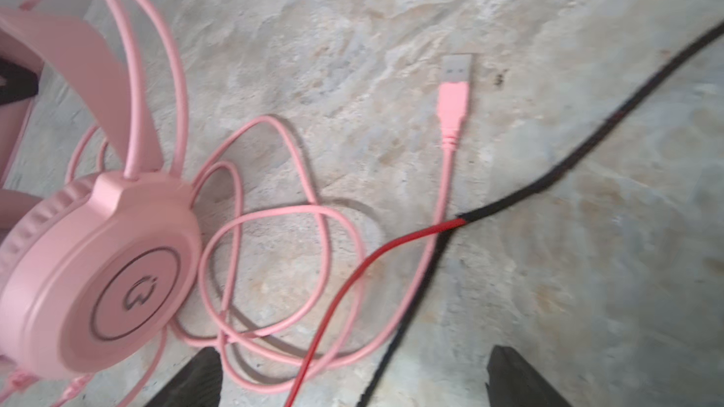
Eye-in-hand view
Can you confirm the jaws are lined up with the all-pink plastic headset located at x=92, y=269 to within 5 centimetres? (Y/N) N.
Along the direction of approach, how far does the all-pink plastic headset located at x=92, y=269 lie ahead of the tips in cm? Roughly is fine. 5 centimetres.
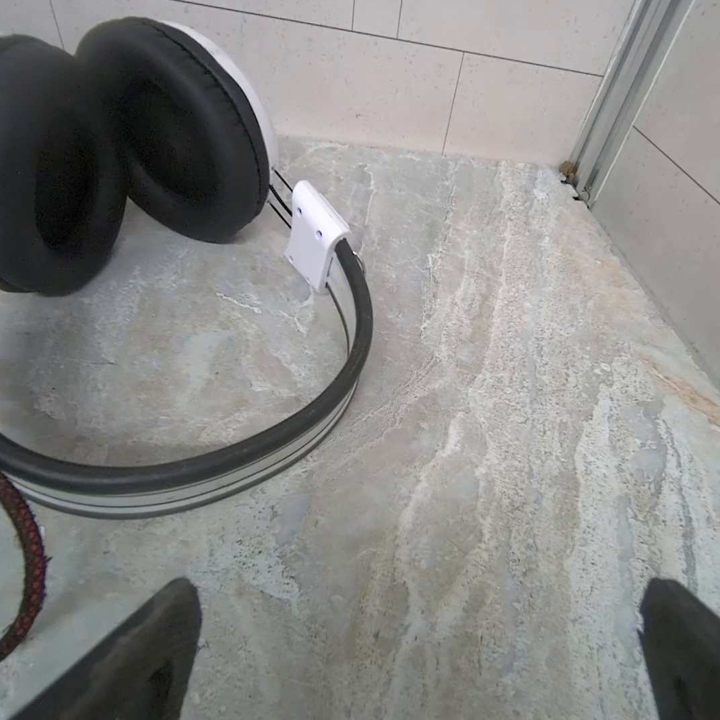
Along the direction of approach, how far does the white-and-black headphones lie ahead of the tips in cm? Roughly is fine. 12 centimetres.
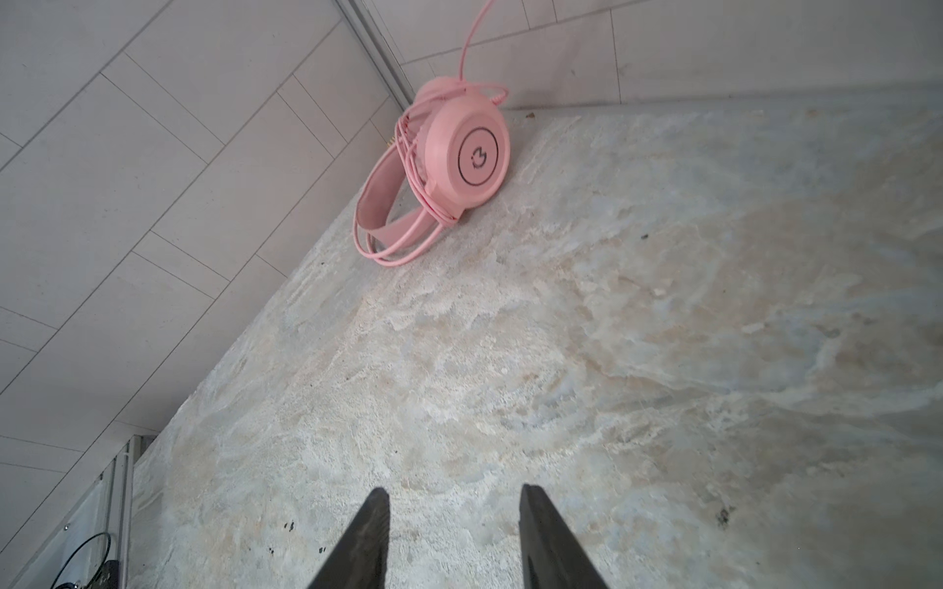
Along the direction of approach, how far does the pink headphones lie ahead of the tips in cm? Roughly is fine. 29 centimetres.
